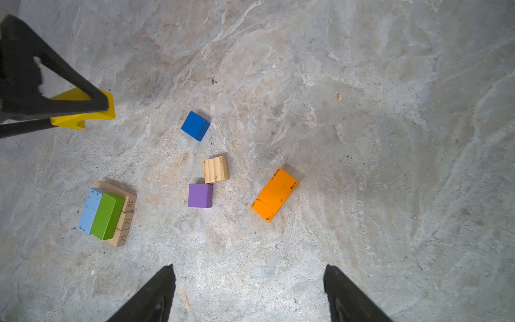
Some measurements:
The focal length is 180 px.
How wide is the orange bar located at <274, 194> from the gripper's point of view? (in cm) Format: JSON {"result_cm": 2.8}
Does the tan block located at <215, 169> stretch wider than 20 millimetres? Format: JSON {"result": true}
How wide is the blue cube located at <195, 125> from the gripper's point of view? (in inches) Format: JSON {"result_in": 1.3}
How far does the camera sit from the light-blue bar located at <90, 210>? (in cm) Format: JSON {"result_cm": 27.5}
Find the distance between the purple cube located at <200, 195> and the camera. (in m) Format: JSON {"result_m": 0.243}
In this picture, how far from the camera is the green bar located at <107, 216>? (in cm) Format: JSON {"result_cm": 26.4}
